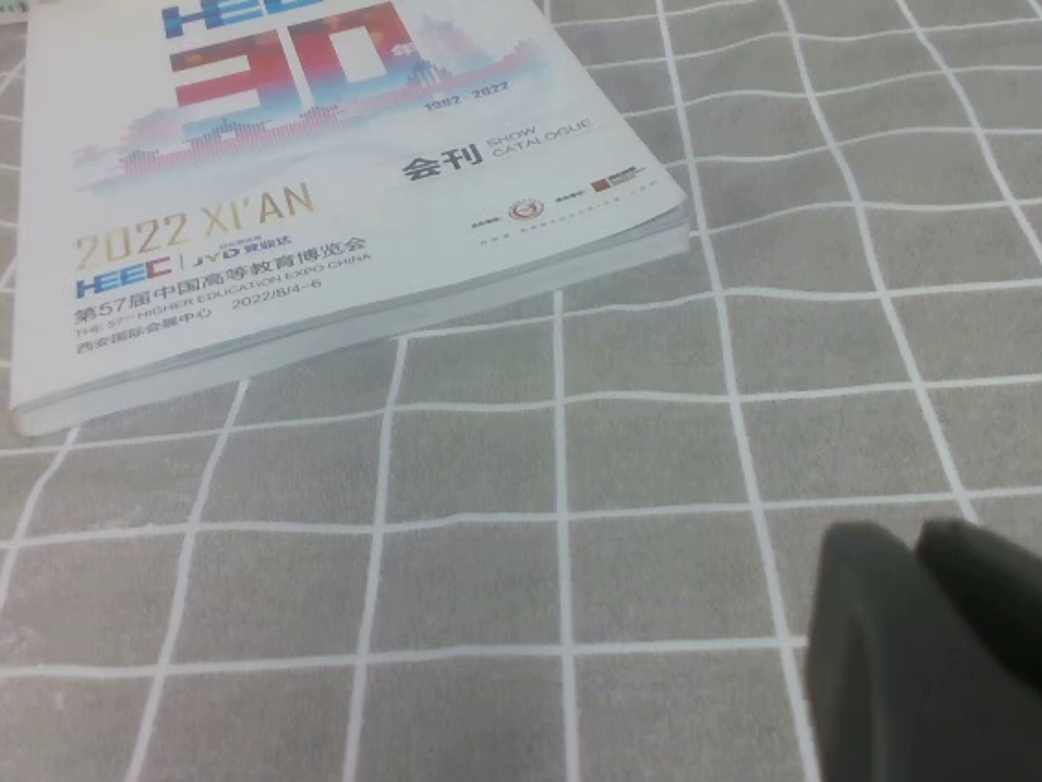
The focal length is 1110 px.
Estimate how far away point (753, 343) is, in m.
0.316
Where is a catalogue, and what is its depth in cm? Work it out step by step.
Pixel: (270, 170)
Opposite edges: (18, 227), (585, 70)
Size in pixels = sqrt((585 - 18)^2 + (227 - 70)^2) = 588 px
Actual size: about 21.0 cm
Distance = focal length * actual size / size in pixels = 1110 * 21.0 / 588 = 39.6 cm
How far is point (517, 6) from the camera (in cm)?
45.0
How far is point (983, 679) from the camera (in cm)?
8.1
